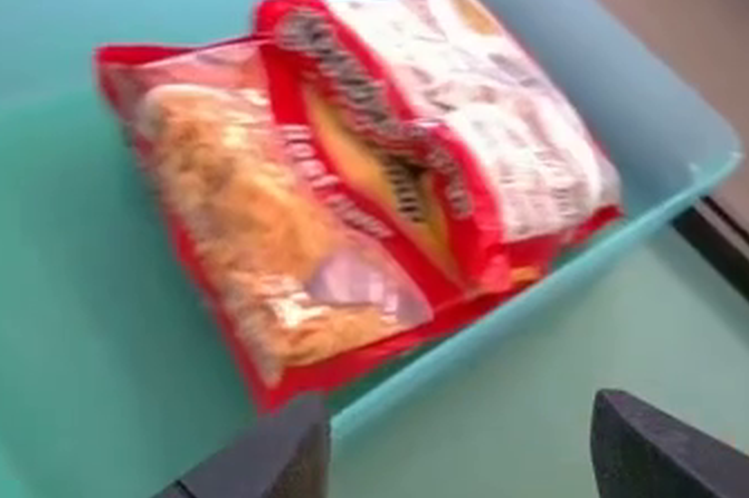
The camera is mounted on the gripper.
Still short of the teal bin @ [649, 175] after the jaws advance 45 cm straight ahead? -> no
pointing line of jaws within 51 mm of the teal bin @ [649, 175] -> no
